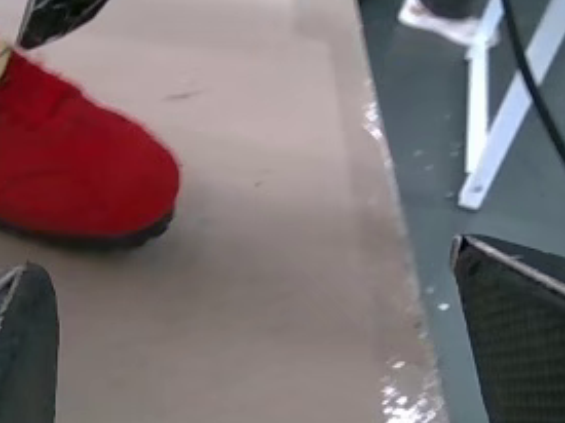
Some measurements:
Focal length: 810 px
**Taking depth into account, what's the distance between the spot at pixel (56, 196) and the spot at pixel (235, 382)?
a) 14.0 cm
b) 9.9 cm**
b)

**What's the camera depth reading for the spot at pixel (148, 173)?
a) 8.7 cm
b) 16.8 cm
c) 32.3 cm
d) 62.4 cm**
c)

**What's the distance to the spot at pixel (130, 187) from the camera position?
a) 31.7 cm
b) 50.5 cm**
a)

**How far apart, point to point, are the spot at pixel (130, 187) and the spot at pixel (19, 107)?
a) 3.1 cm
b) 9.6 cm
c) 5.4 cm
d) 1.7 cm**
c)

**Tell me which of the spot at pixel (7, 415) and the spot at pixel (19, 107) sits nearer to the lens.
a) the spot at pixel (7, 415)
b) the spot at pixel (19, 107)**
a)

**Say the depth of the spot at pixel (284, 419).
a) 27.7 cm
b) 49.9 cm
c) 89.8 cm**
a)

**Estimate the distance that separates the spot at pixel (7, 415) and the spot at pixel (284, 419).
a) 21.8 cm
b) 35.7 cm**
a)

